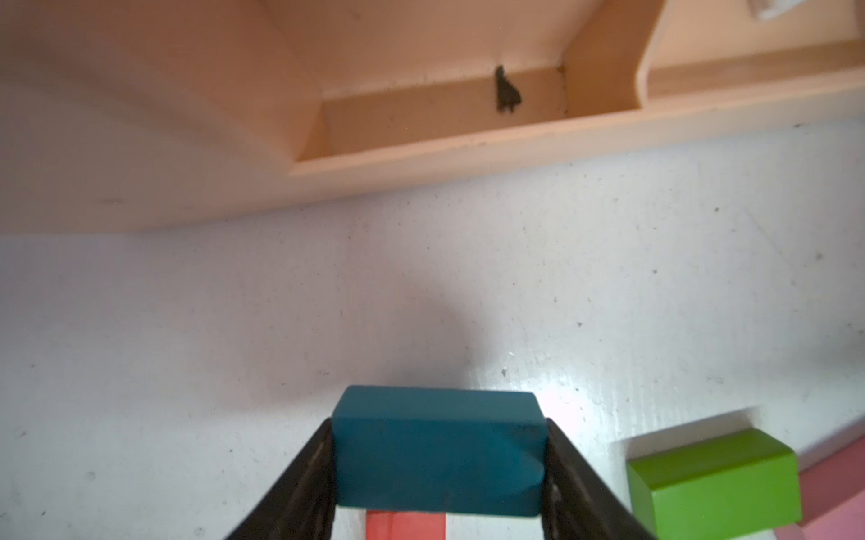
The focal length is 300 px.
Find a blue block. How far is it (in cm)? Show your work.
Position in the image: (434, 451)
Endpoints: (334, 446), (544, 455)
Size in the image = √((544 − 334)² + (455 − 446)²) = 210 px
Actual size ≈ 5.5 cm
Distance from the camera = focal length × actual size ÷ size in the image = 300 × 5.5 ÷ 210 = 7.9 cm
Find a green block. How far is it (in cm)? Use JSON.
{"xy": [719, 488], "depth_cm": 11.4}
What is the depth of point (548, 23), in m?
0.076
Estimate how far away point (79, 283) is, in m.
0.109
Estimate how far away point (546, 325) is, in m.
0.118
